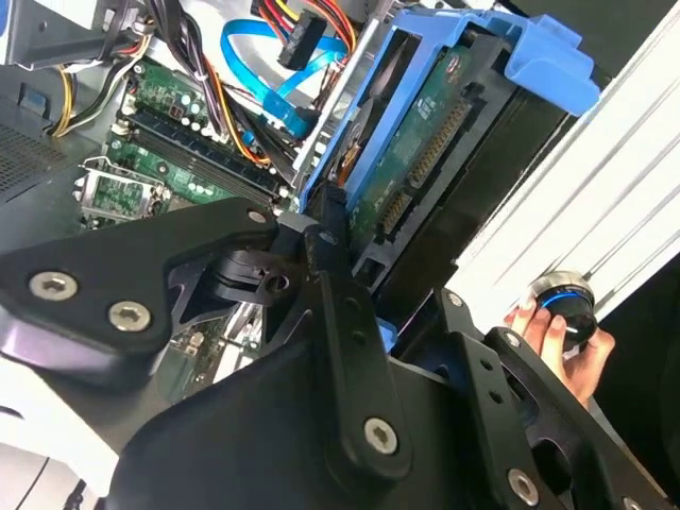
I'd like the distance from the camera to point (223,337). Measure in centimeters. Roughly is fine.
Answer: about 41 centimeters
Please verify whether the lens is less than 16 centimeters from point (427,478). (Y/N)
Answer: Y
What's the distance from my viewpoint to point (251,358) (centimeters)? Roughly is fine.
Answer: about 49 centimeters
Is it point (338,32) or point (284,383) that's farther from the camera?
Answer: point (338,32)
